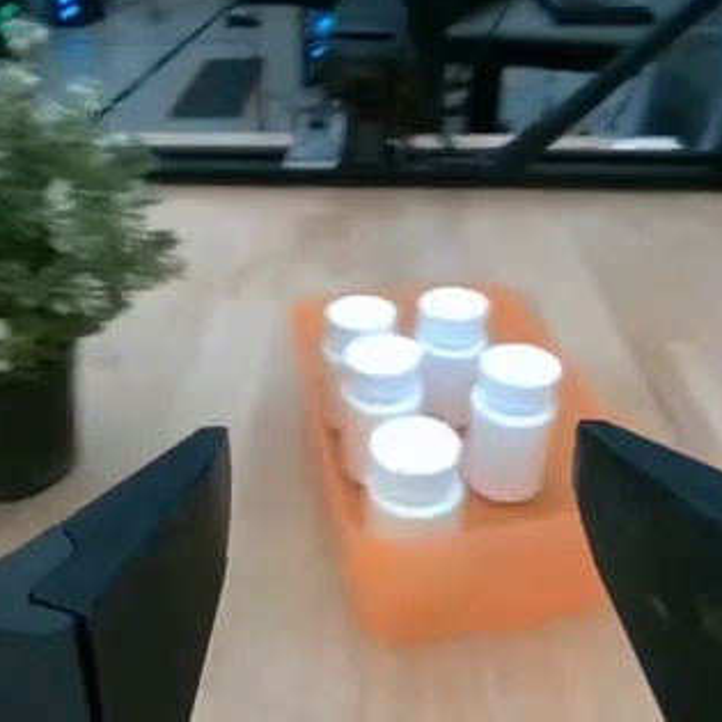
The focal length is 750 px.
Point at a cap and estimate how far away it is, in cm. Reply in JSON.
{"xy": [519, 377], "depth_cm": 33.7}
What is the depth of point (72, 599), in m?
0.060
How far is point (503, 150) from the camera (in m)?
0.724
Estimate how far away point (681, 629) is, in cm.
7.9
